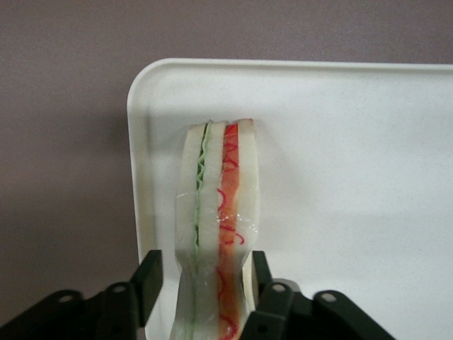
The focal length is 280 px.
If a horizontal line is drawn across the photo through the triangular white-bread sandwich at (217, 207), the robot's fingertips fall below it.
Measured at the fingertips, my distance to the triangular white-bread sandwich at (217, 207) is 1.5in.
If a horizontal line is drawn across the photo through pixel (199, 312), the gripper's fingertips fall above it.
